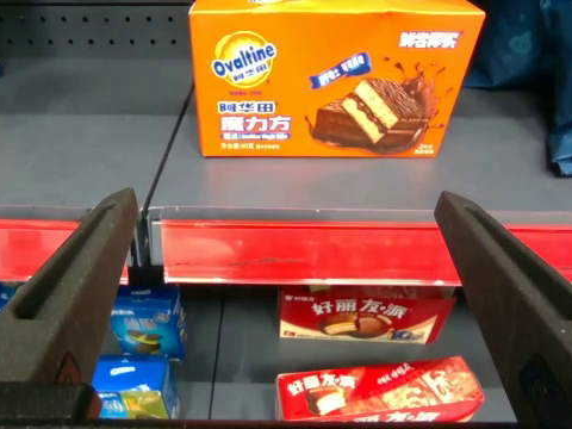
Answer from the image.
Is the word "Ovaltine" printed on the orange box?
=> Yes, it is.
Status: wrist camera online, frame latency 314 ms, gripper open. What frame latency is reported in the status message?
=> The reported frame latency is 314 ms.
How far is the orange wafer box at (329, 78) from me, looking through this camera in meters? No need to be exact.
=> 0.25 metres
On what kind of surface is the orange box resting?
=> A grey shelf
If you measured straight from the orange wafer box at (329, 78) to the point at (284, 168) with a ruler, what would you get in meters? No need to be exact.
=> 0.07 metres
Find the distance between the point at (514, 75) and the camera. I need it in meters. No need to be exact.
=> 0.36 metres
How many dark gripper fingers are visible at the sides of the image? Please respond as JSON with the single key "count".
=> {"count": 2}
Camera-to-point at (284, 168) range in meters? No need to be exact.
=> 0.27 metres
